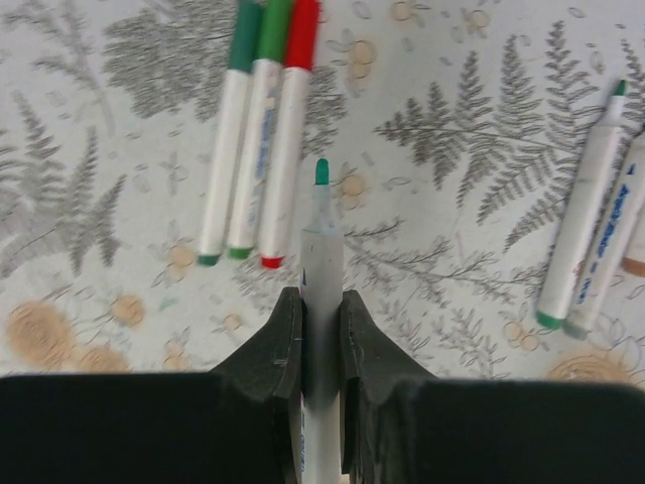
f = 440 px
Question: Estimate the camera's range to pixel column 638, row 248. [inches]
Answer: 7.4

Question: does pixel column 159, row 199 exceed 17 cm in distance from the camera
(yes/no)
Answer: yes

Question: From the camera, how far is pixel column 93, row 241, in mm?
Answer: 228

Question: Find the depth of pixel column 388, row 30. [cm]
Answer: 19.5

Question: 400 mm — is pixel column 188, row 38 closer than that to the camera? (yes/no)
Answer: yes

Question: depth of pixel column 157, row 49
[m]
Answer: 0.208

